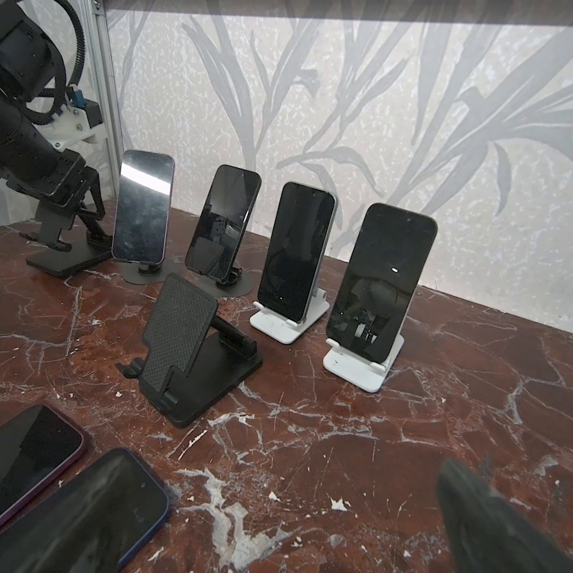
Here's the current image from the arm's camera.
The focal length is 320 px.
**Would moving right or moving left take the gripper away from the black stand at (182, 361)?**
right

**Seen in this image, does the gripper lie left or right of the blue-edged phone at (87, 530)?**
right

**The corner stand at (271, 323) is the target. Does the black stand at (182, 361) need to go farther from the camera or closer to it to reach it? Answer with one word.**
farther

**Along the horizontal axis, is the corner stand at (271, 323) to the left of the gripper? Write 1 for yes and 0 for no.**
1

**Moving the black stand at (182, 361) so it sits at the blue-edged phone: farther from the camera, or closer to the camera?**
closer

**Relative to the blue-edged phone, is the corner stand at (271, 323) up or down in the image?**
up

